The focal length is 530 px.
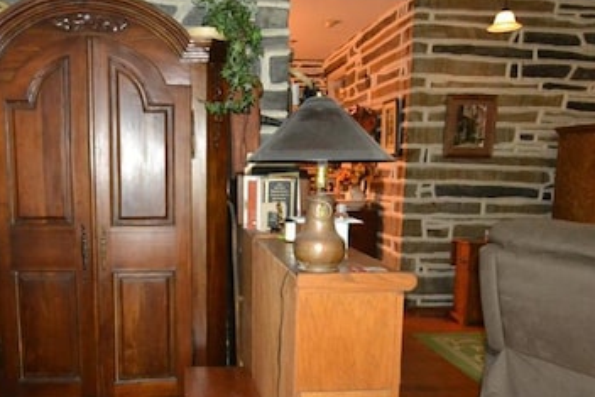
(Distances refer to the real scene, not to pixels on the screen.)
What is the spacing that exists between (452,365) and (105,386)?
2503mm

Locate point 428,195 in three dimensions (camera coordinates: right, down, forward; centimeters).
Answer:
(115, -2, 508)

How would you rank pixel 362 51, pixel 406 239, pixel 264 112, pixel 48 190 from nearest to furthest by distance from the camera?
1. pixel 48 190
2. pixel 264 112
3. pixel 406 239
4. pixel 362 51

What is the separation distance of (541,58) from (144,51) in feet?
13.2

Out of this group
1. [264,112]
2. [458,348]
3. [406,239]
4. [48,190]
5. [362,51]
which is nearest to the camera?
[48,190]

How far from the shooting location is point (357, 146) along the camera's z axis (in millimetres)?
1614

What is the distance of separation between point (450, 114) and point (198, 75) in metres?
3.15

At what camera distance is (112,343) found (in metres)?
2.40

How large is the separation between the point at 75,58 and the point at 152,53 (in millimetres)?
343

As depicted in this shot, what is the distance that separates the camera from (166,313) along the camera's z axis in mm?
2464

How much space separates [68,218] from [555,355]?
217 cm

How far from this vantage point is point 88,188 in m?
2.34

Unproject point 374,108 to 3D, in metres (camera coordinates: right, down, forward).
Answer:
(0.76, -0.92, 5.84)

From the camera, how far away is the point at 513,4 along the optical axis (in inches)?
202

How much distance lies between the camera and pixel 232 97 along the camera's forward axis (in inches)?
107

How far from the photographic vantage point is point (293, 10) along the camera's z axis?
5.39 metres

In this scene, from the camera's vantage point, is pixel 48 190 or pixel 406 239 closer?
pixel 48 190

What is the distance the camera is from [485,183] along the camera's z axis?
5163 millimetres

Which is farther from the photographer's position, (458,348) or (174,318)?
(458,348)

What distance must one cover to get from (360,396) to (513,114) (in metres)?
4.23

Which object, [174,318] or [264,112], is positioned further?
[264,112]

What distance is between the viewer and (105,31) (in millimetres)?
2316

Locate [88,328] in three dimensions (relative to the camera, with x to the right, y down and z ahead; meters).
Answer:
(-0.99, 0.61, 2.37)
